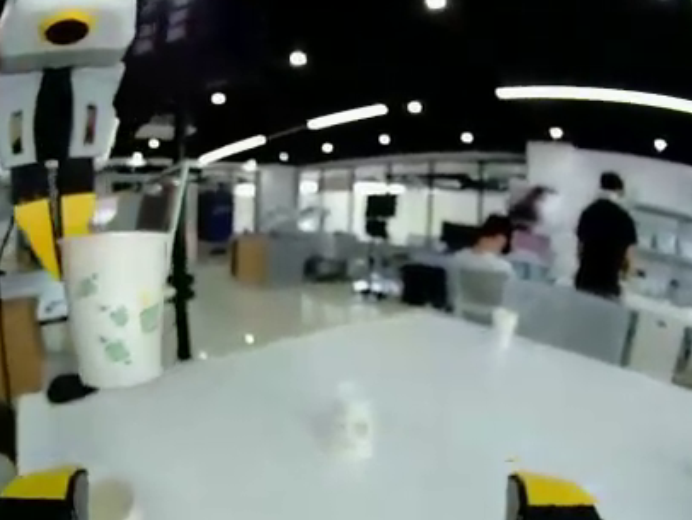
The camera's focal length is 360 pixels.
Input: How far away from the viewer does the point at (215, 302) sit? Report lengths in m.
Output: 4.416m
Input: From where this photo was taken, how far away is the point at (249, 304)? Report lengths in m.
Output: 4.464m
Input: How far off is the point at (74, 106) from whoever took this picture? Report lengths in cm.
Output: 15.2cm
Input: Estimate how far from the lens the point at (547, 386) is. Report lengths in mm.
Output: 645mm
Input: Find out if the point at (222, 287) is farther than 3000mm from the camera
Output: Yes
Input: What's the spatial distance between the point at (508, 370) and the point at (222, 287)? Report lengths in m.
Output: 5.057m
